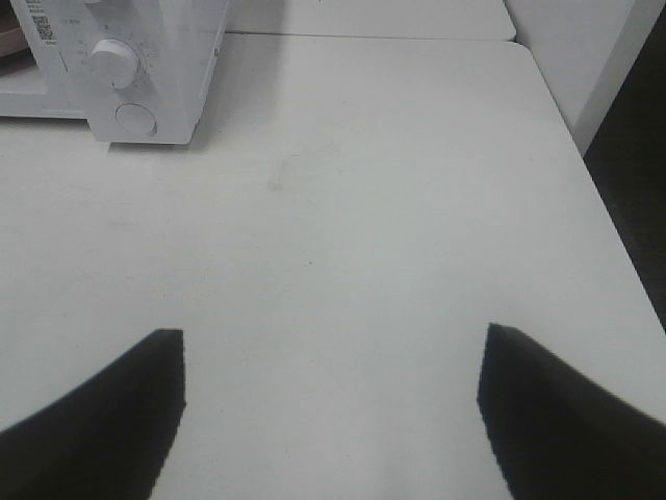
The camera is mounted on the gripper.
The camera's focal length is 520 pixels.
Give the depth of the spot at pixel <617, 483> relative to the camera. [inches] Approximately 2.7 in
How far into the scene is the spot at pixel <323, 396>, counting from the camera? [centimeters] Approximately 36.5 cm
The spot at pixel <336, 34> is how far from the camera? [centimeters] Approximately 69.5 cm
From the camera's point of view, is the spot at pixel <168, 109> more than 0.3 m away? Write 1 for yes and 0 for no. 1
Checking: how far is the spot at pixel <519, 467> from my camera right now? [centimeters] Approximately 10.2 cm
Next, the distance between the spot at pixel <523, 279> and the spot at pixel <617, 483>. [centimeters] Approximately 39.0 cm
